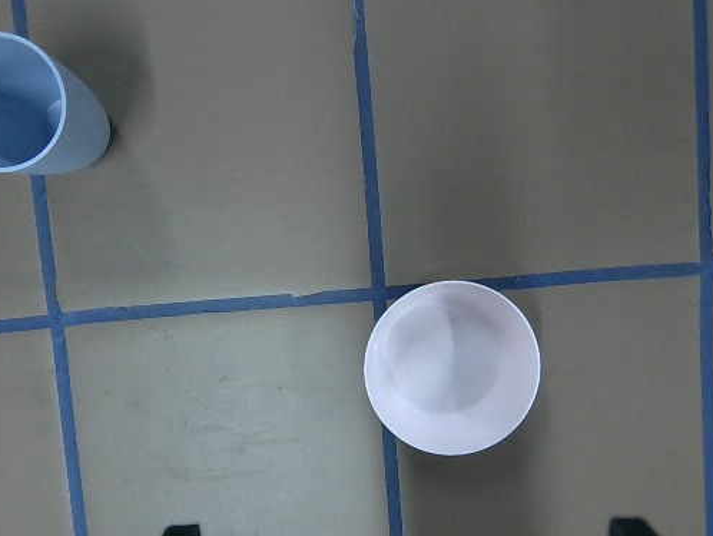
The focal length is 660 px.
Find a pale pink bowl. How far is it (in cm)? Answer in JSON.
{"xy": [453, 367], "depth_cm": 48.5}
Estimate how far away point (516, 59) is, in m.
0.467
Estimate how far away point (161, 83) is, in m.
0.471
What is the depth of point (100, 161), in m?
0.477
